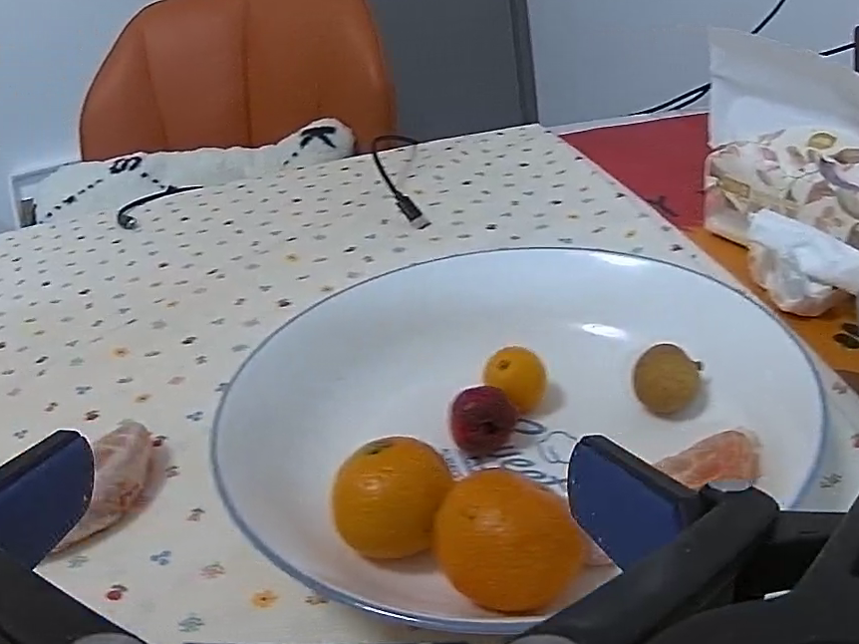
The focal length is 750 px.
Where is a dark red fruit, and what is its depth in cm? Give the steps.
Position in the image: (480, 415)
Opposite edges: (449, 421), (515, 421)
Apparent size = 515 - 449 = 66 px
Physical size ~ 2.4 cm
Depth = focal length * physical size / apparent size = 750 * 2.4 / 66 = 27.3 cm
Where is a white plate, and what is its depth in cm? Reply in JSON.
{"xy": [381, 357], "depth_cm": 31.1}
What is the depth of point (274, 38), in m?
1.013
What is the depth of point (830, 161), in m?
0.315
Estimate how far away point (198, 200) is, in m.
0.619
